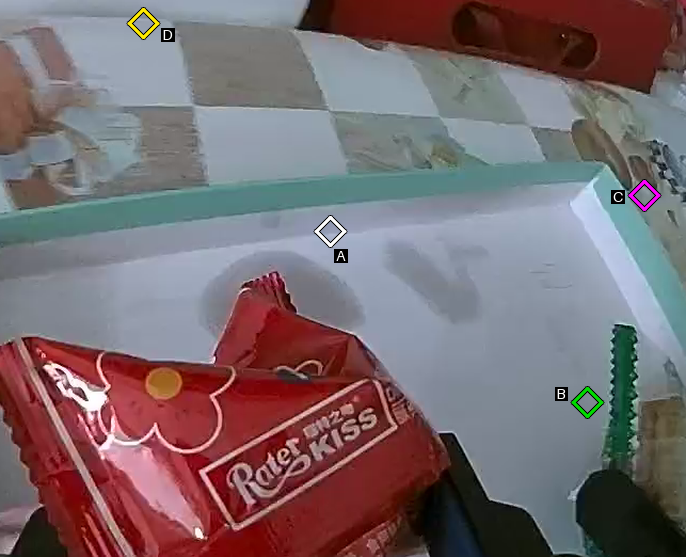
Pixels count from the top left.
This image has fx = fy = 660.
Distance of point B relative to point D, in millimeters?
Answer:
256mm.
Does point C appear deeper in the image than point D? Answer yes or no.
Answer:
Yes.
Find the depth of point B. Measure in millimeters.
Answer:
256mm.
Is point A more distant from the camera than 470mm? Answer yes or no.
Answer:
No.
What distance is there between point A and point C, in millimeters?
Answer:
217mm.
